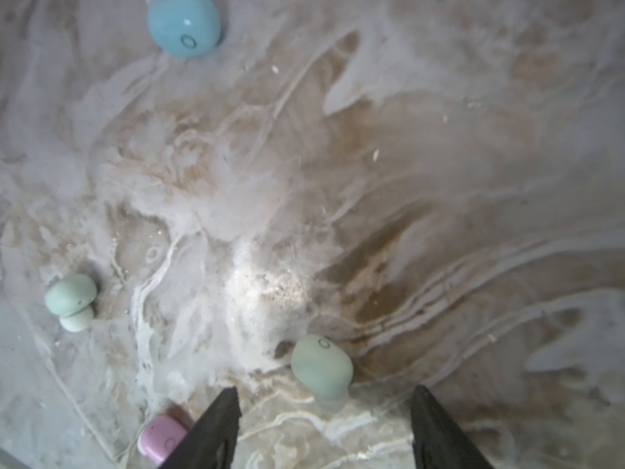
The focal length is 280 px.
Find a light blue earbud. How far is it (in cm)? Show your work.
Position in the image: (183, 12)
Edges: (148, 22), (220, 22)
Size in the image = 220 − 148 = 72 px
Actual size ≈ 2.1 cm
Distance from the camera = focal length × actual size ÷ size in the image = 280 × 2.1 ÷ 72 = 8.2 cm
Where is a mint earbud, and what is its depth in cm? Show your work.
Position in the image: (320, 361)
Edges: (306, 385), (346, 354)
Size in the image = √((346 − 306)² + (385 − 354)²) = 51 px
Actual size ≈ 1.7 cm
Distance from the camera = focal length × actual size ÷ size in the image = 280 × 1.7 ÷ 51 = 9.3 cm
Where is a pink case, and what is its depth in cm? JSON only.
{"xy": [163, 434], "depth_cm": 12.7}
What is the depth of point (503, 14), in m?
0.07
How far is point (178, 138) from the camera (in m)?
0.10
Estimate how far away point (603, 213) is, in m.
0.07
